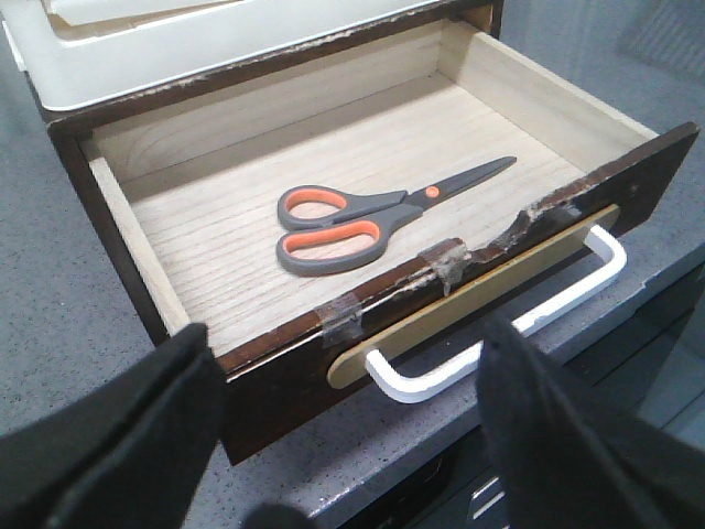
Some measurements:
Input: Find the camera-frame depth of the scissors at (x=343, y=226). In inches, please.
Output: 14.0 in
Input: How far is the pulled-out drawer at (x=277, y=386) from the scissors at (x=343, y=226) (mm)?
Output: 142 mm
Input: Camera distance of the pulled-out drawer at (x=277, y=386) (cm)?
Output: 23.8 cm
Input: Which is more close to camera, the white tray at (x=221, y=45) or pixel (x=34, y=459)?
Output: pixel (x=34, y=459)
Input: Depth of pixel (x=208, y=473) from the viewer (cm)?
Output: 36.7 cm
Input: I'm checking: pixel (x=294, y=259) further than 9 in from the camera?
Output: yes
